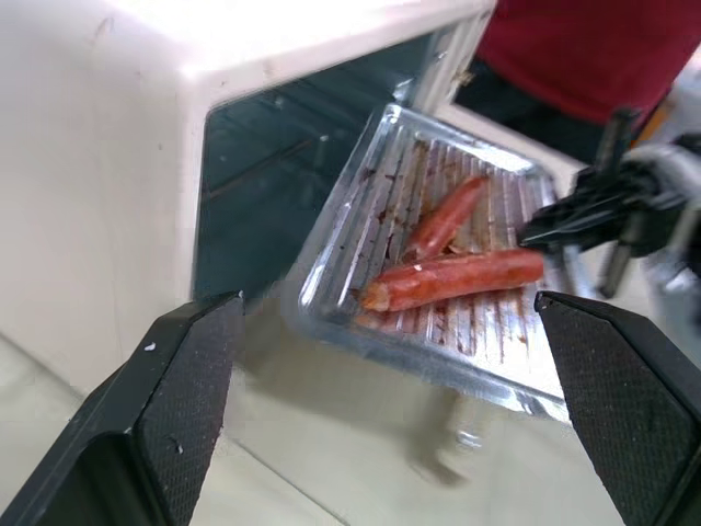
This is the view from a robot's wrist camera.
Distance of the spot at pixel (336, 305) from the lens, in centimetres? 18.2
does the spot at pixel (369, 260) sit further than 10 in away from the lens no
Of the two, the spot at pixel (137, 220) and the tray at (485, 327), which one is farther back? tray at (485, 327)
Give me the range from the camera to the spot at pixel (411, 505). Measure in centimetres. 22.6
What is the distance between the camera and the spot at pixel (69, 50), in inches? 3.6
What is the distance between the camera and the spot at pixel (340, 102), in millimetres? 341
